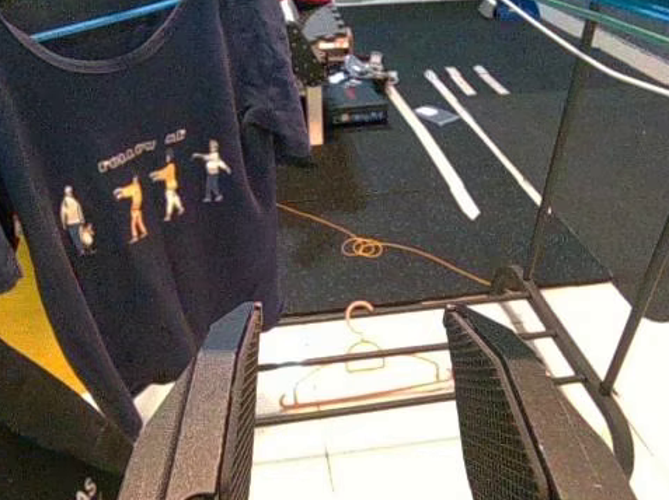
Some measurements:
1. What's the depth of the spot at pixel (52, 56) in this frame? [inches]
18 in
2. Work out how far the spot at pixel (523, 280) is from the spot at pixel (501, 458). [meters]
1.11 m
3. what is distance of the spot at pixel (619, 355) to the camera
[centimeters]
89 cm
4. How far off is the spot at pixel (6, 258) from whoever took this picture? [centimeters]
47 cm
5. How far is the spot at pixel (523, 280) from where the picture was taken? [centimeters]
114 cm
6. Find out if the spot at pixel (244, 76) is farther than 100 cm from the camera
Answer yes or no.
no
